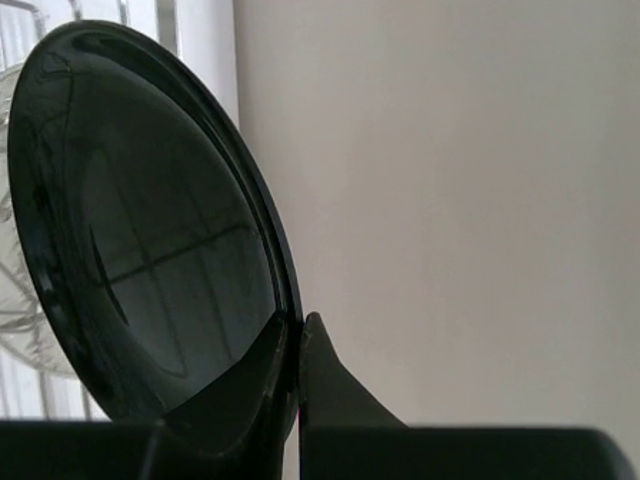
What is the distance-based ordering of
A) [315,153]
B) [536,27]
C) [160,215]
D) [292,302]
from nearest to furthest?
[292,302]
[160,215]
[536,27]
[315,153]

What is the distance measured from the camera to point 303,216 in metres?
0.521

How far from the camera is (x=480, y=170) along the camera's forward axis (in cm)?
44.2

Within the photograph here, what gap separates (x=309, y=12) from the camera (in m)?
0.492

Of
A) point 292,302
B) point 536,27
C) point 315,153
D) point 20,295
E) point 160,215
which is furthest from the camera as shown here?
point 315,153

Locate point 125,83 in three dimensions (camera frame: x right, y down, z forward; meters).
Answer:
(-0.055, -0.044, 0.159)

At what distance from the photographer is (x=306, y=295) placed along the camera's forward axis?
1.744ft

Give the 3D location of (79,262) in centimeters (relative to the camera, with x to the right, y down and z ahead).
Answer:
(-8.3, 0.8, 19.2)

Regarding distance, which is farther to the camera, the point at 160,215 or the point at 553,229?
the point at 553,229

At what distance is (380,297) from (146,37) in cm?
37.4

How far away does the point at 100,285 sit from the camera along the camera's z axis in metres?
0.191

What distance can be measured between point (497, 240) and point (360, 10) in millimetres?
220

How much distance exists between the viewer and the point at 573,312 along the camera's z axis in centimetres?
42.3

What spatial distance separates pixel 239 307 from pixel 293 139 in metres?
0.370

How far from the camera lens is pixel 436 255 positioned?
1.532 ft

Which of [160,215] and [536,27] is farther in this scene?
[536,27]

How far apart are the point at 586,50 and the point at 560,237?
0.440ft

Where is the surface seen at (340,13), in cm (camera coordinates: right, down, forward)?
(1.7, -19.1, 47.9)

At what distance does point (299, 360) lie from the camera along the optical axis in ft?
0.353

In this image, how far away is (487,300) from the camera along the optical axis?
452 millimetres

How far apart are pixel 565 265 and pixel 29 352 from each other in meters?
0.376

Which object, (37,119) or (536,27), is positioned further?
(536,27)
